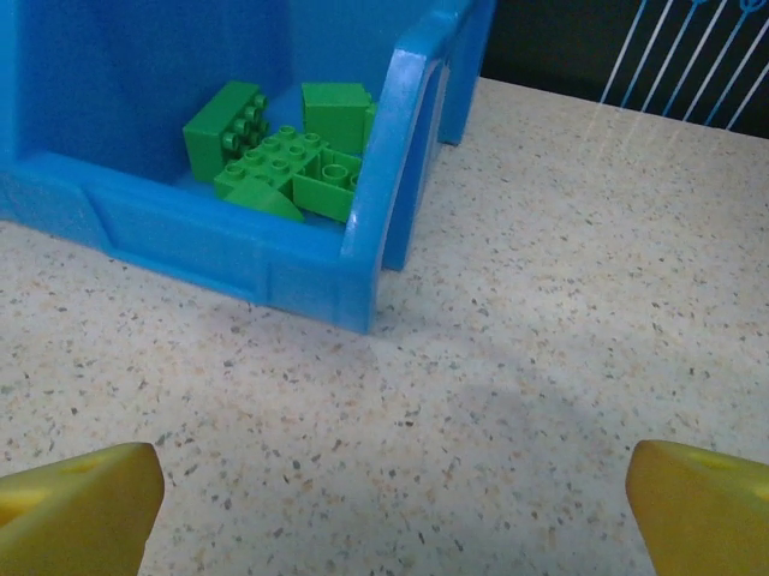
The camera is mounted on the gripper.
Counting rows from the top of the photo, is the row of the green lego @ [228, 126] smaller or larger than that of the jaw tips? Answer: smaller
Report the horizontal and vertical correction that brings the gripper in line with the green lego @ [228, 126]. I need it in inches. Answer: left 3.4, up 1.6
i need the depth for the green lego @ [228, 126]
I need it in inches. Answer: 9.8
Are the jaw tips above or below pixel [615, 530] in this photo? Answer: above
